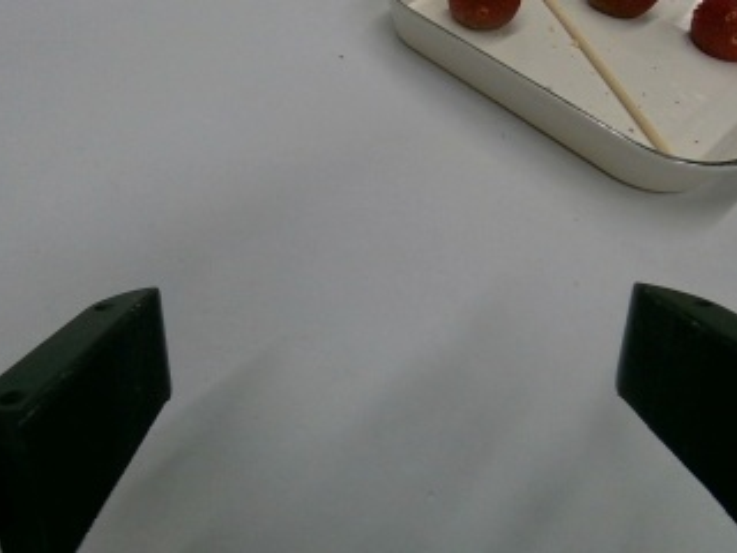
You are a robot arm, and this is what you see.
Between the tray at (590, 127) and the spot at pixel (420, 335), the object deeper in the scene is the tray at (590, 127).
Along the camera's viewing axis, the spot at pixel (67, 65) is 0.18 meters out.
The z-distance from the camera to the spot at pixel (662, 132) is 0.18 meters.
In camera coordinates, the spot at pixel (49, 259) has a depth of 0.13 meters.
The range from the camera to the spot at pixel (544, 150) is 0.17 meters.
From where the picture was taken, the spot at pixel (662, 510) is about 0.11 meters away.
